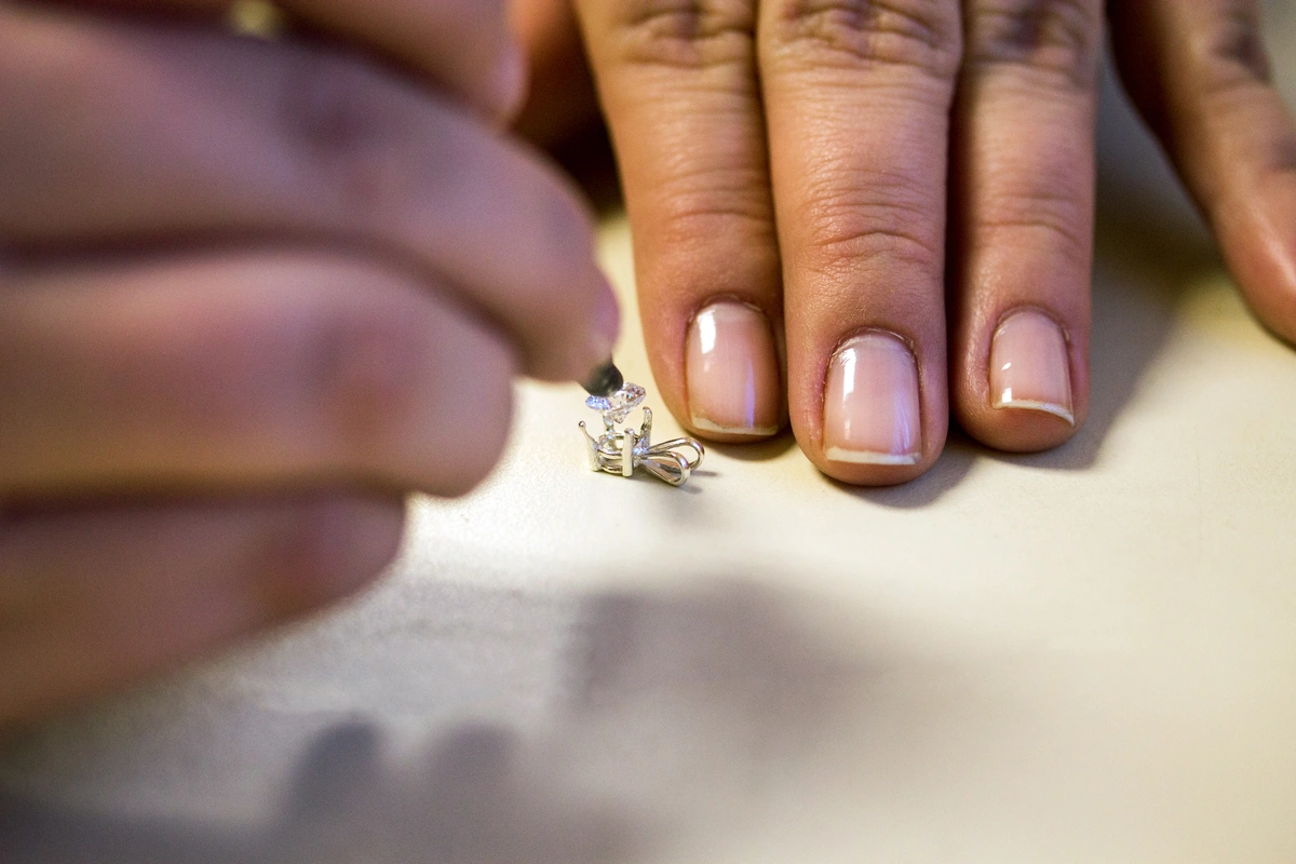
object width the pendant: 0.3 in
the pendant distance to camera: 5.6 in
